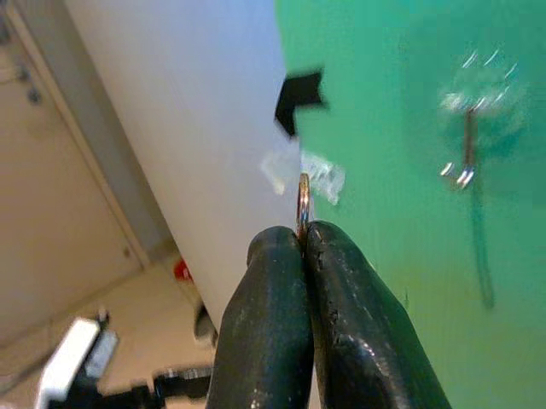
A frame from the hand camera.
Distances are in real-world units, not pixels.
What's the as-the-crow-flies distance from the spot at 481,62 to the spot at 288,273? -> About 81 millimetres.
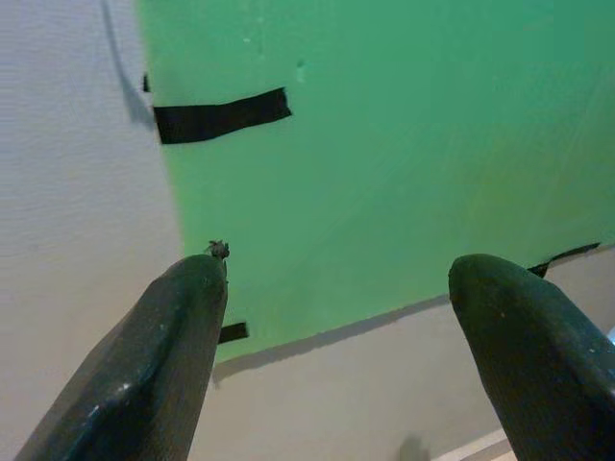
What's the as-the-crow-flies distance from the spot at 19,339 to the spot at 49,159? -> About 134 millimetres.
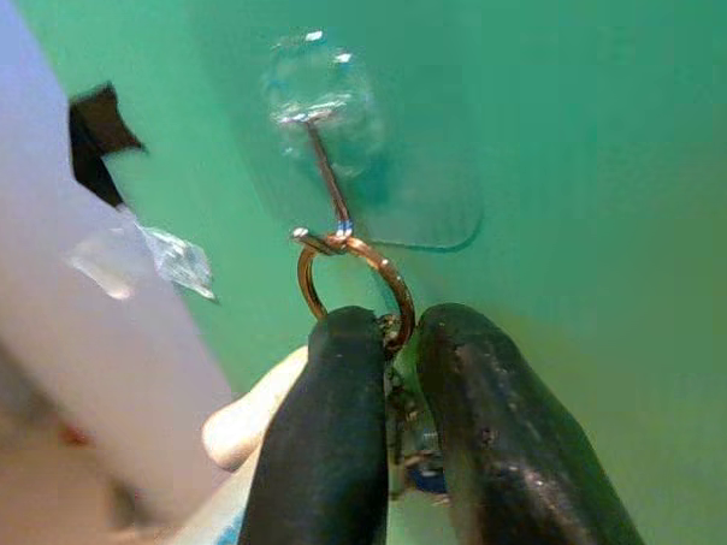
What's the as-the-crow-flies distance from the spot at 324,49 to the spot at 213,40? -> About 24 millimetres.
